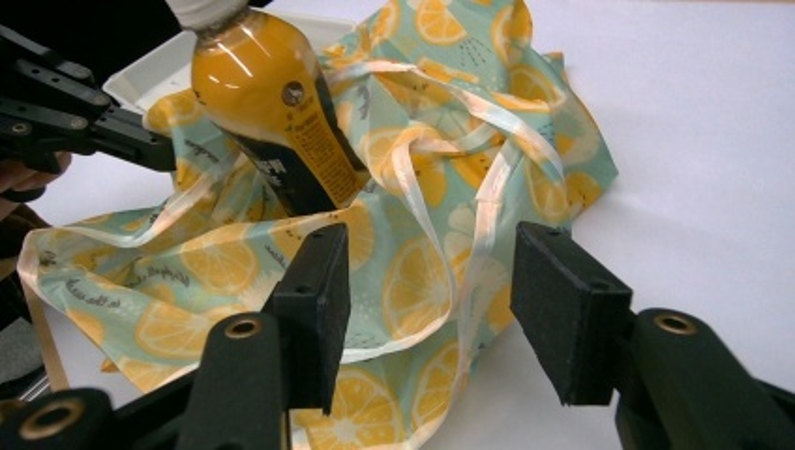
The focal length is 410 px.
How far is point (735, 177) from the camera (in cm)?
21.9
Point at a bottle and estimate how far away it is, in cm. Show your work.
Position in the image: (270, 104)
Opposite edges: (212, 121), (323, 75)
Apparent size = √((323 - 212)² + (121 - 75)²) = 120 px
Physical size ≈ 5.6 cm
Depth = focal length · physical size / apparent size = 410 · 5.6 / 120 = 19.1 cm
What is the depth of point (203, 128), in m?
0.217
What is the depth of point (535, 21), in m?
0.374
